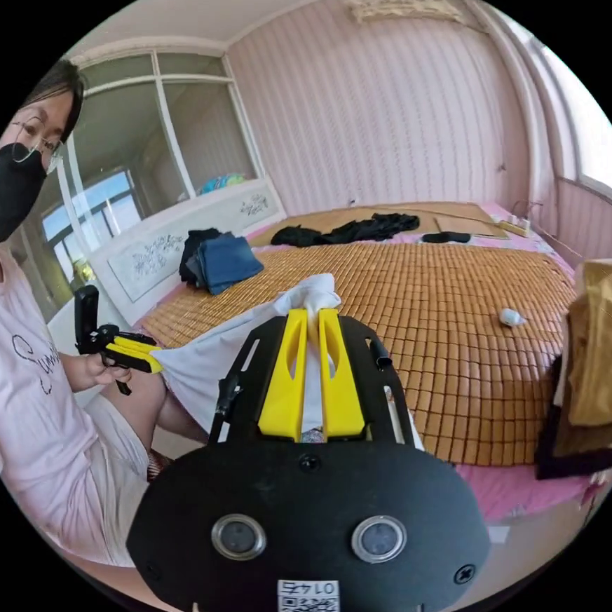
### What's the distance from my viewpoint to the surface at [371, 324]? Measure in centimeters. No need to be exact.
50

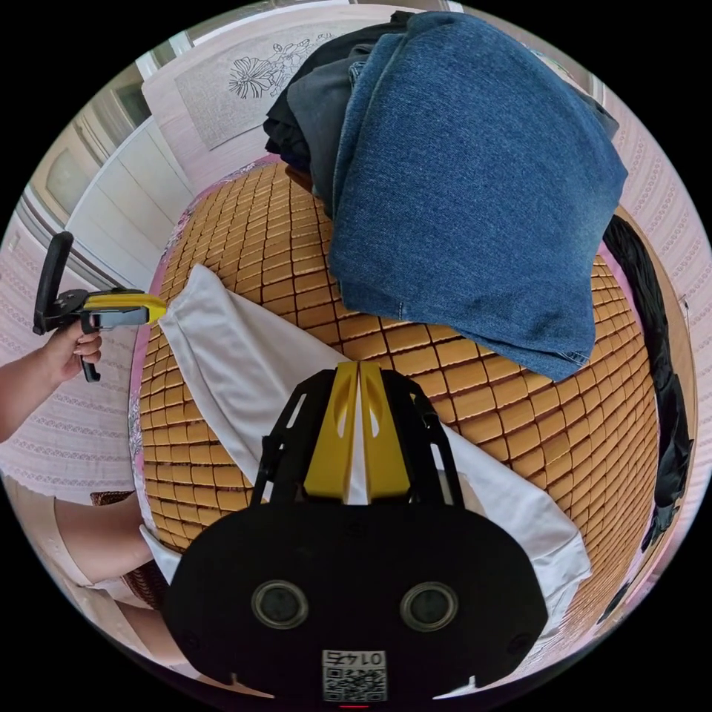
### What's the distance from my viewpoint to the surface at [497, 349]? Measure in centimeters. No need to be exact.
16

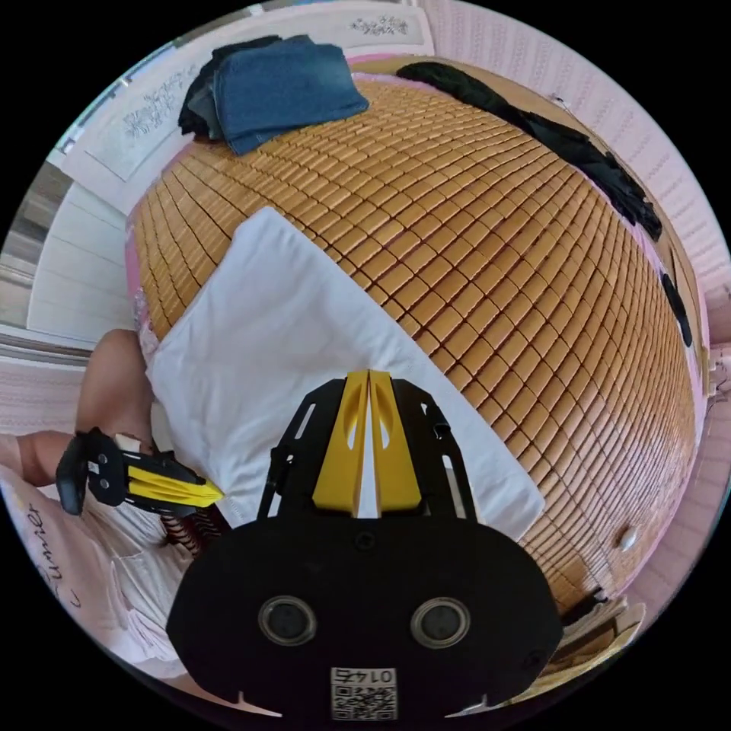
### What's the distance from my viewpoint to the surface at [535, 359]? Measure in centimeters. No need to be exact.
20

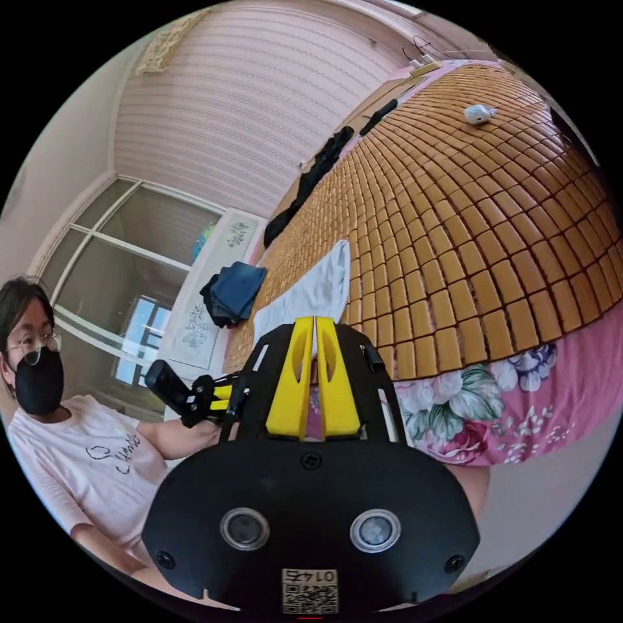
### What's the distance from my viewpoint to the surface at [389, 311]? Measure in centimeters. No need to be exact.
23

